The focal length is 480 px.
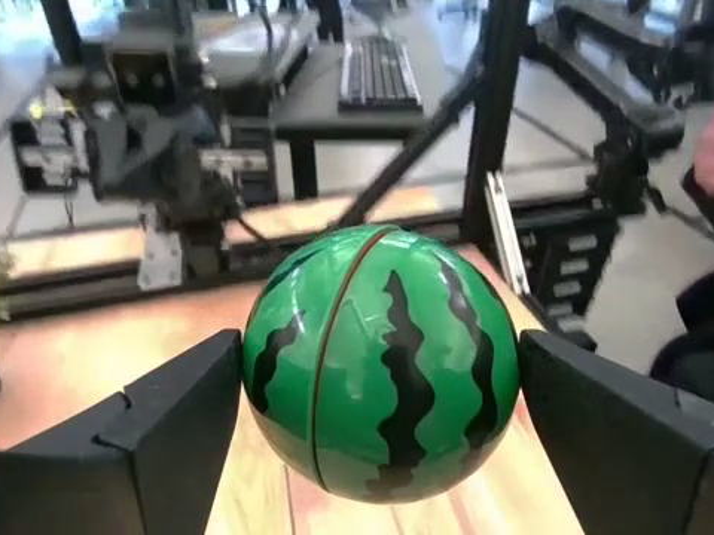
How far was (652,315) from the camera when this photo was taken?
5.668 feet

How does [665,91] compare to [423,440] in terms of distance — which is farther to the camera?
[665,91]

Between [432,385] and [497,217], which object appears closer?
[432,385]

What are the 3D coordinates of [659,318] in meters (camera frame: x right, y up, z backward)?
(1.065, -0.181, -1.714)

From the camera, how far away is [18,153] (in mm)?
329

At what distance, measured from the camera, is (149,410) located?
0.067 m

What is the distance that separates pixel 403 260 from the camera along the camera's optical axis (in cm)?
9.5

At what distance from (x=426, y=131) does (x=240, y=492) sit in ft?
1.381

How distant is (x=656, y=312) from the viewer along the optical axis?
1.742m

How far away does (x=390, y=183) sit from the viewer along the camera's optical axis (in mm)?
587

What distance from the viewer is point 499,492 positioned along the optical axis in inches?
15.31

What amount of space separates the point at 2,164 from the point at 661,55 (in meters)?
3.169

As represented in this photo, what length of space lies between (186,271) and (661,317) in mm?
1722

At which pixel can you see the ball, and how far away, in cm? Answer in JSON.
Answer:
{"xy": [381, 364], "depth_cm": 8.5}

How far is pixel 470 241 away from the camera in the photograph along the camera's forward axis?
2.154 ft

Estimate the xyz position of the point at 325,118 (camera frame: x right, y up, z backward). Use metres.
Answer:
(-0.058, 0.268, -0.863)

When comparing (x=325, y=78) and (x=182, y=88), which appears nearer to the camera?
(x=182, y=88)

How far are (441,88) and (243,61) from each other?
0.375 meters
